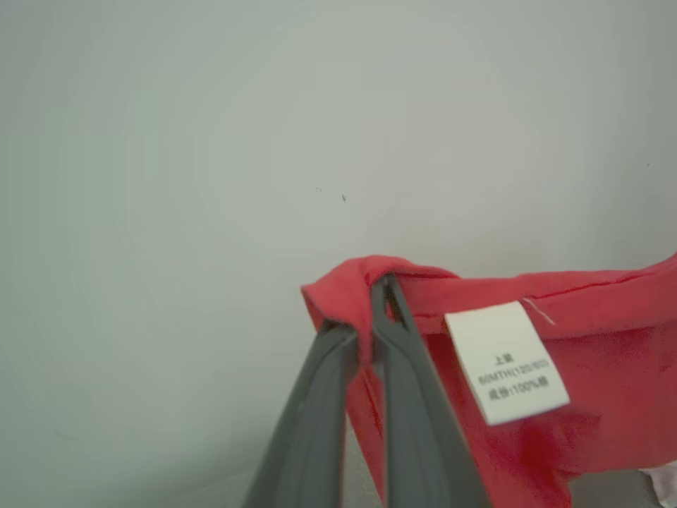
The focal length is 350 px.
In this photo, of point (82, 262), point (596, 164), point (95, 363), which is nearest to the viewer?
point (82, 262)

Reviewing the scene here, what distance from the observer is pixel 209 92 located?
329mm

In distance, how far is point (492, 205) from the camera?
463 mm

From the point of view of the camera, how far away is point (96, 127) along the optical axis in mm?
315

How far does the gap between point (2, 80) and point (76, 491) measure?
0.47m

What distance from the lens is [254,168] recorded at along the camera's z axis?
0.36 m

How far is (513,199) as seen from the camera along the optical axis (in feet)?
1.54

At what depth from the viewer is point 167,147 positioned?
33.7cm

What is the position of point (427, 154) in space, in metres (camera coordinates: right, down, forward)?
(0.107, -0.122, 0.410)

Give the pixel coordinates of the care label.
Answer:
(505, 360)

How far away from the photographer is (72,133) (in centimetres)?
31.2

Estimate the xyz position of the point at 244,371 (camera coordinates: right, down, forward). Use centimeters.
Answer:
(-11.9, 14.8, 44.7)

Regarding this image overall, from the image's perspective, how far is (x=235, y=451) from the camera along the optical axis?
1.597ft

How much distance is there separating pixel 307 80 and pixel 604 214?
0.52 meters

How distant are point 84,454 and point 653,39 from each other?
0.94m

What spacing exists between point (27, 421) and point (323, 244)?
38.9cm

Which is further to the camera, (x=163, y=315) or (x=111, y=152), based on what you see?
(x=163, y=315)

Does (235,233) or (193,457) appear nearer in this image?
(235,233)
